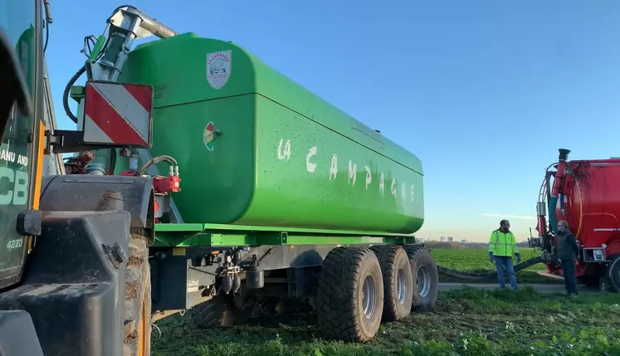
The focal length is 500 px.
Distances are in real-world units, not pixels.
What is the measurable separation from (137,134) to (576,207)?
1207 centimetres

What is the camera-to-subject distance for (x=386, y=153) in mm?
8555

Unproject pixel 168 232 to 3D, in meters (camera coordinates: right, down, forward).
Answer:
(-1.16, 0.45, 4.11)

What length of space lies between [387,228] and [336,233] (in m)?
2.29

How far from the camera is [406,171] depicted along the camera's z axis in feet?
31.8

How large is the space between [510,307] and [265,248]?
5.30 meters

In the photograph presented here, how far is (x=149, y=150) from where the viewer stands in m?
5.16

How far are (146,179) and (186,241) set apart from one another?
1.17m

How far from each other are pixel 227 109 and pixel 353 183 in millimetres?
2738

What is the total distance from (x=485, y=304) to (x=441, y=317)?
1207 mm

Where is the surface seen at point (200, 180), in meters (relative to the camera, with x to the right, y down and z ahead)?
(-1.07, 0.02, 4.92)

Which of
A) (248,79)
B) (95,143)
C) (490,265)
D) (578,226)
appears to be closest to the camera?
(95,143)

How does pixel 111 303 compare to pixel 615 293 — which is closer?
pixel 111 303

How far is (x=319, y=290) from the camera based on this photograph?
6117mm

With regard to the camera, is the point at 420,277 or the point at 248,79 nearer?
the point at 248,79

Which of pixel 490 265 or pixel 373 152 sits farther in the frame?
pixel 490 265

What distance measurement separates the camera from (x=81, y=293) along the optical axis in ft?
5.81

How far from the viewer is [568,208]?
40.0ft

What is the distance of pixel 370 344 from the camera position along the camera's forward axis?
5973mm

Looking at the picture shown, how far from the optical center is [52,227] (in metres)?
2.03

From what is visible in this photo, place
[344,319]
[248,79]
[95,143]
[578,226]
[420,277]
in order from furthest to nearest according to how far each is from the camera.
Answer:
[578,226] → [420,277] → [344,319] → [248,79] → [95,143]

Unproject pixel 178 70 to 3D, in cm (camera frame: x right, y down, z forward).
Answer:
(-134, -109, 509)

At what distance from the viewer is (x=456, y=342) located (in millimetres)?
4980
